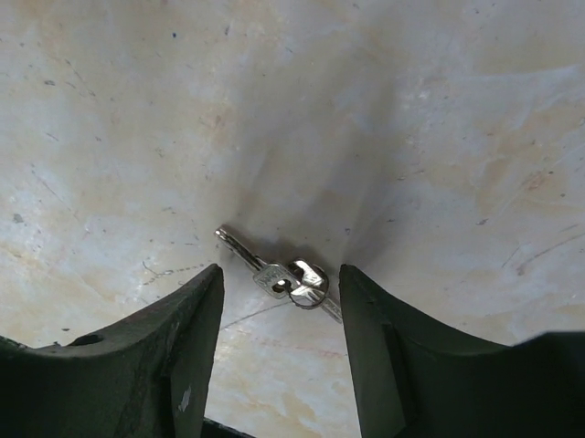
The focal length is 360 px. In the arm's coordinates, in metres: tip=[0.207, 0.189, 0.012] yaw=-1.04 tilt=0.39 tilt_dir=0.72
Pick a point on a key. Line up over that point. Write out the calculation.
Key: pixel (279, 276)
Going straight down, the gripper lands at: (283, 270)
Offset right in the picture ~ -0.002 m
Offset up in the picture ~ -0.003 m
Picture right, in the arm's axes = (cos(yaw), sin(yaw)) = (cos(-1.04), sin(-1.04)) = (0.506, -0.862)
Picture up, in the arm's axes = (-sin(yaw), cos(yaw)) = (0.862, 0.506)
Move = offset right * picture right + offset up * picture up = -0.002 * (0.506, -0.862) + (-0.003) * (0.862, 0.506) = (-0.004, 0.000) m
New position = tip + move = (0.207, 0.189) + (-0.004, 0.000) = (0.203, 0.189) m
Distance to move = sqrt((-0.004)**2 + 0.000**2) = 0.004 m
Lined up to begin with (within 0.02 m)? 0.004 < 0.02, so yes
